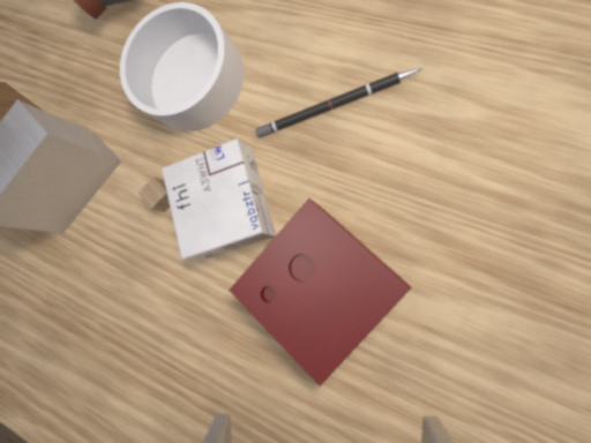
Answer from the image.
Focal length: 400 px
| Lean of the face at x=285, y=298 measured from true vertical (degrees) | 90 degrees |
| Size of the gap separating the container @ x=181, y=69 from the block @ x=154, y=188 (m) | 0.042 m |
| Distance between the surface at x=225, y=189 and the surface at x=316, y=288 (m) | 0.092 m |
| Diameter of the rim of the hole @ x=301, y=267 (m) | 0.017 m |
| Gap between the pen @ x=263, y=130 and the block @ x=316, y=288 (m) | 0.063 m |
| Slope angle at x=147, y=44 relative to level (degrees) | 90 degrees |
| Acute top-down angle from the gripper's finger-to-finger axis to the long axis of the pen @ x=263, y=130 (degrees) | 16 degrees |
